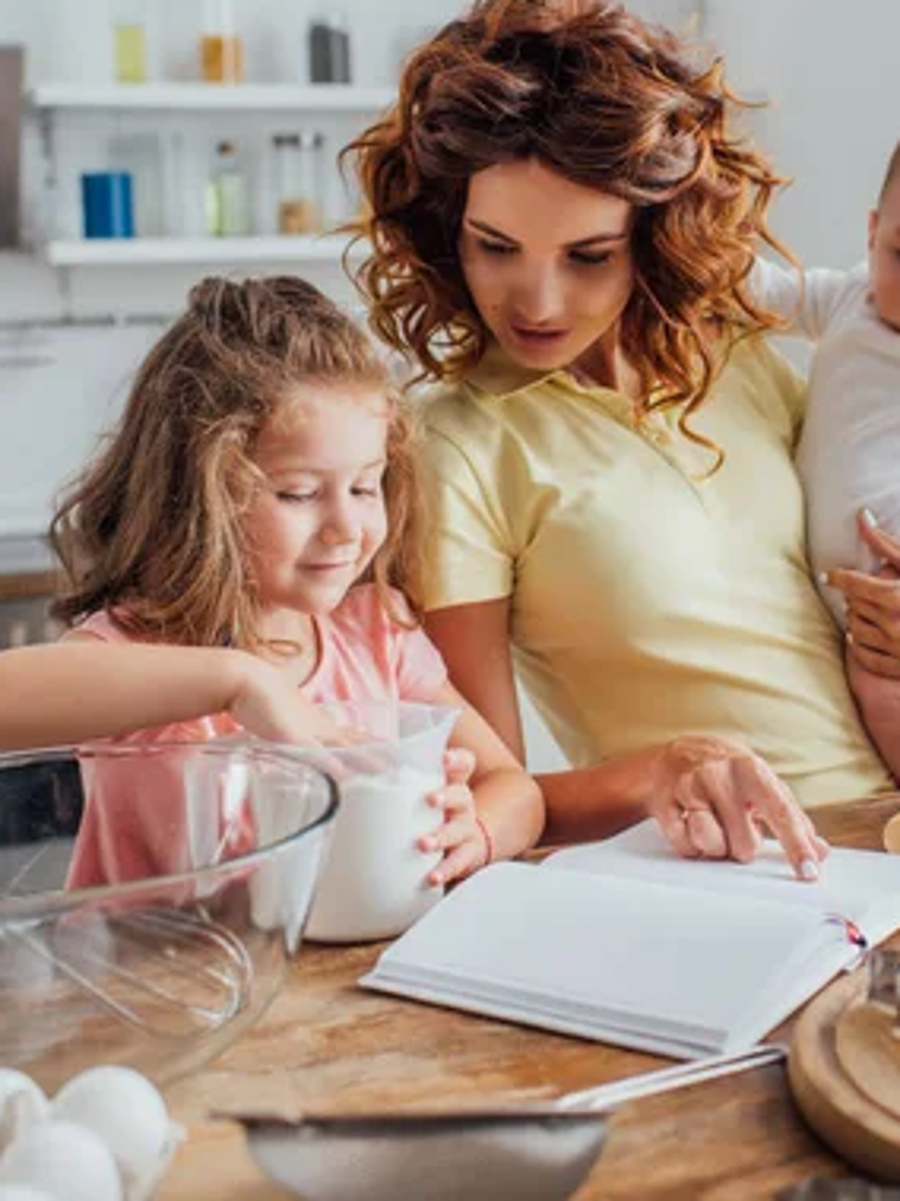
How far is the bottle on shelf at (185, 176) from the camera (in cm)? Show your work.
Opposite edges: (183, 128), (182, 237)
True size ≈ 21.4 cm
Size in the image = √((183 − 182)² + (237 − 128)²) = 109 px
Focal length ≈ 1970 px
Distance from the camera = focal length × true size / size in the image = 1970 × 21.4 / 109 = 386.8 cm
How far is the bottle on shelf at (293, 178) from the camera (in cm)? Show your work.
Opposite edges: (293, 132), (299, 237)
True size ≈ 21.1 cm
Size in the image = √((299 − 293)² + (237 − 132)²) = 105 px
Distance from the camera = focal length × true size / size in the image = 1970 × 21.1 / 105 = 395.9 cm
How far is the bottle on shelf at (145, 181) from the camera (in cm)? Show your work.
Opposite edges: (135, 131), (138, 236)
True size ≈ 20.7 cm
Size in the image = √((138 − 135)² + (236 − 131)²) = 105 px
Distance from the camera = focal length × true size / size in the image = 1970 × 20.7 / 105 = 388.4 cm
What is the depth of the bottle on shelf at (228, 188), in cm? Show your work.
Opposite edges: (228, 140), (228, 238)
True size ≈ 19.4 cm
Size in the image = 238 − 140 = 98 px
Distance from the camera = focal length × true size / size in the image = 1970 × 19.4 / 98 = 390.0 cm
